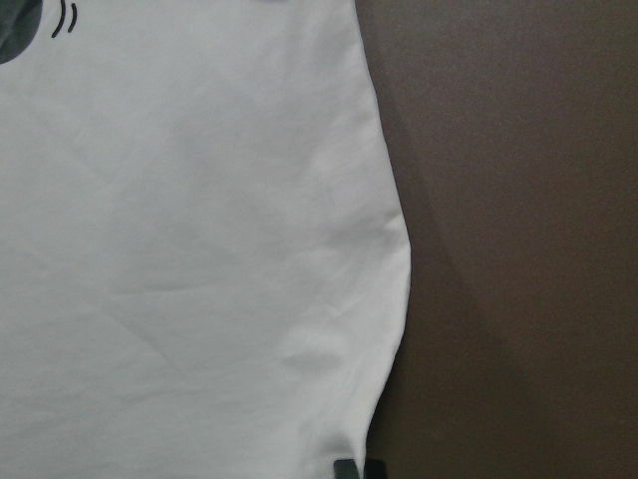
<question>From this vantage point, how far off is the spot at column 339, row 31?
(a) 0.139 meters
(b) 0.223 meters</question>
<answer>(b) 0.223 meters</answer>
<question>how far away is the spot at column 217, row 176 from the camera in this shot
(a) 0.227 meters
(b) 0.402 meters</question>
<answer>(a) 0.227 meters</answer>
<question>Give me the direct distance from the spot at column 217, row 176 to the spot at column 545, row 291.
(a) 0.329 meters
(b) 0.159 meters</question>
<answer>(b) 0.159 meters</answer>
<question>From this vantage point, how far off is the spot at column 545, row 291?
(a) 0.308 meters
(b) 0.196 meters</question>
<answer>(b) 0.196 meters</answer>
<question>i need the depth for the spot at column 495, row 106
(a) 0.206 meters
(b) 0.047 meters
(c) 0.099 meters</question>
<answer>(a) 0.206 meters</answer>
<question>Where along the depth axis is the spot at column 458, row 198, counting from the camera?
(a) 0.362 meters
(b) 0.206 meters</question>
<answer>(b) 0.206 meters</answer>
